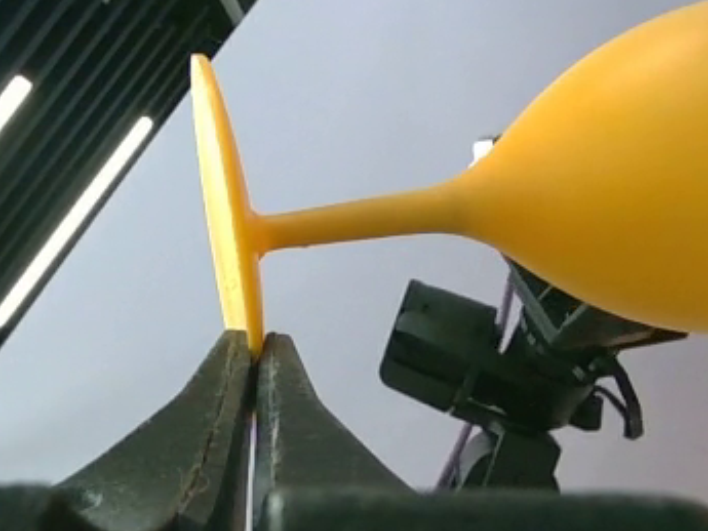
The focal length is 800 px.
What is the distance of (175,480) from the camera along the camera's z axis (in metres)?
0.080

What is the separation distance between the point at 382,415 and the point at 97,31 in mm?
2302

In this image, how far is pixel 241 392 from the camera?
112mm

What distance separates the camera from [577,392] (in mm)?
479

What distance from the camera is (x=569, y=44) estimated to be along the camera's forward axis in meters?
0.849

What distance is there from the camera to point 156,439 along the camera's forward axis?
9.2 centimetres

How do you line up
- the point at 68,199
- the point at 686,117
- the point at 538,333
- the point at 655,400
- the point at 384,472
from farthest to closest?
the point at 68,199
the point at 655,400
the point at 538,333
the point at 686,117
the point at 384,472

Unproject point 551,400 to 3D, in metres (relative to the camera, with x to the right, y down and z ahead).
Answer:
(0.115, 0.080, 0.483)

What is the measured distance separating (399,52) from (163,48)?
252.2cm

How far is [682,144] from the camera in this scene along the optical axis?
0.481 ft

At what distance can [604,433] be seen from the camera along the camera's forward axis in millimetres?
824

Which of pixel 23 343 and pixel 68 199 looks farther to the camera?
pixel 68 199

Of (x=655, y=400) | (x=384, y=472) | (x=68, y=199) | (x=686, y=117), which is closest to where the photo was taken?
(x=384, y=472)

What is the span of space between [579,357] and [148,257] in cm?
52.9

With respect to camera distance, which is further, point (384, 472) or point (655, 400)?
point (655, 400)

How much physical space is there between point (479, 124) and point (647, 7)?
213 millimetres

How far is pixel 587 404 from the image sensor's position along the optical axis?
0.497 metres

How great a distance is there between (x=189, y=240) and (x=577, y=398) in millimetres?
489

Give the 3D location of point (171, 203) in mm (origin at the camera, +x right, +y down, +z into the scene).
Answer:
(-198, -67, 852)

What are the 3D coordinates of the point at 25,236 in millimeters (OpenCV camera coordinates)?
(-1319, -115, 3110)

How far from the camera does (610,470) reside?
82.0cm

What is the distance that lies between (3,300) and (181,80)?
1.208 meters

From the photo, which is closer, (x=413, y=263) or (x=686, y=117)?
(x=686, y=117)
